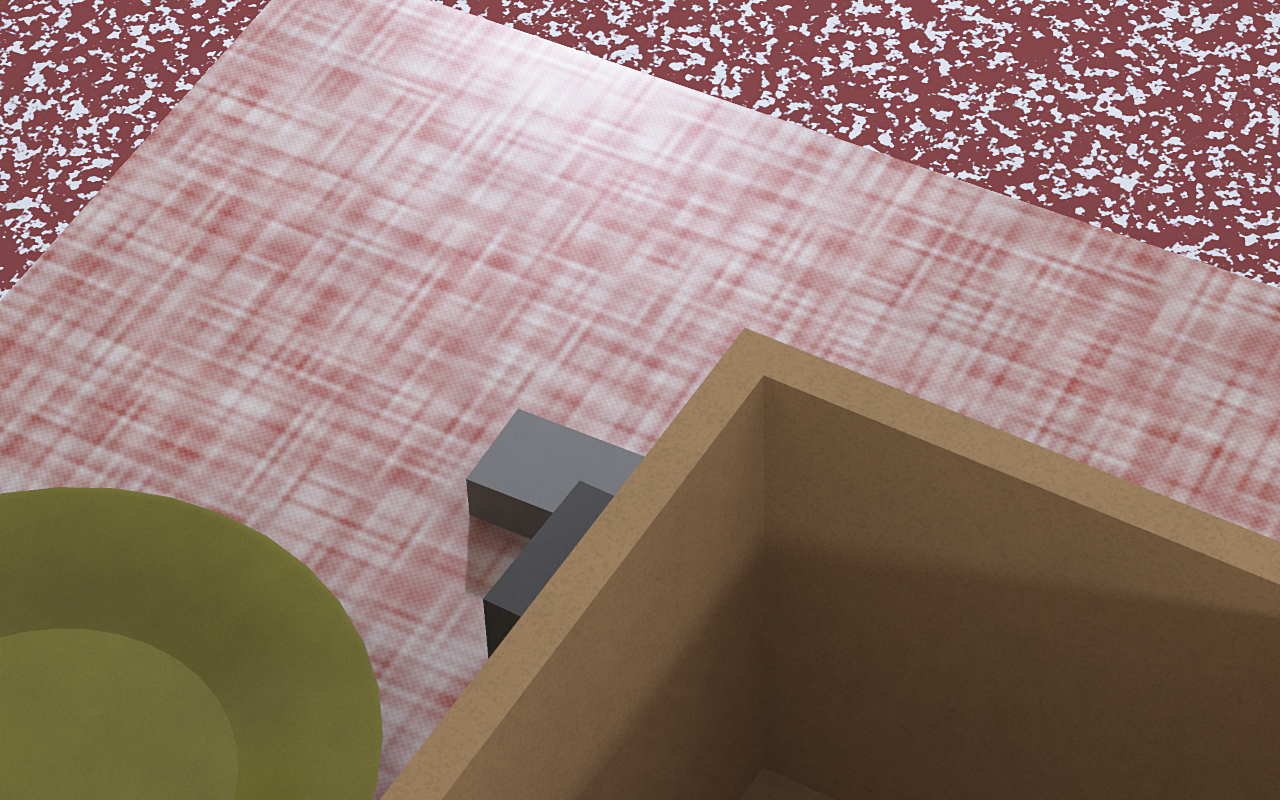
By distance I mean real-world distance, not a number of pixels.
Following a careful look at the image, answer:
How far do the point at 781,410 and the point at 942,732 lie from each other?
115 millimetres

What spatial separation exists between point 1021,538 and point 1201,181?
1.501 meters

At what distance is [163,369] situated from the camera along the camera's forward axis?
1138 millimetres

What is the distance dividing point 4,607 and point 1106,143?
1429 mm

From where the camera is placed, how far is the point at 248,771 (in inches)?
40.19

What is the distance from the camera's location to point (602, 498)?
1.027 m

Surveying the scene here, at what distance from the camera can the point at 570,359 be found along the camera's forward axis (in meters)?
1.137

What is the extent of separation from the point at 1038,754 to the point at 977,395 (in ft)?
0.661

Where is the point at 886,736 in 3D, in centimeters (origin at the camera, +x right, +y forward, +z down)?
(6.9, 97.7, 9.4)

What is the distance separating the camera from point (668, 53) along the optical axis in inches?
96.44

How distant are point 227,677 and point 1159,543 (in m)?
0.314

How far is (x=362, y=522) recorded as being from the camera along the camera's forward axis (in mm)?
1092

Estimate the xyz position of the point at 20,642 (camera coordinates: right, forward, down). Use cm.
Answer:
(-18.7, 105.7, 7.3)

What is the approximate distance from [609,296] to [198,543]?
0.172 m

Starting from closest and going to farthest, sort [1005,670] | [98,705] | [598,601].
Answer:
1. [598,601]
2. [1005,670]
3. [98,705]

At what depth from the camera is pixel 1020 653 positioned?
91.9cm

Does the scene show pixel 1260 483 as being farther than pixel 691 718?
Yes

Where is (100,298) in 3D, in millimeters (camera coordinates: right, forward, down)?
(-178, 1161, -34)

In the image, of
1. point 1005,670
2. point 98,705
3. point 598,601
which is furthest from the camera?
point 98,705

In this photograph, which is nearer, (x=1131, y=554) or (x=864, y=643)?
(x=1131, y=554)

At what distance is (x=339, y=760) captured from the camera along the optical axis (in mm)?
1009

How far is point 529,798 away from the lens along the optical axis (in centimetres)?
86.0
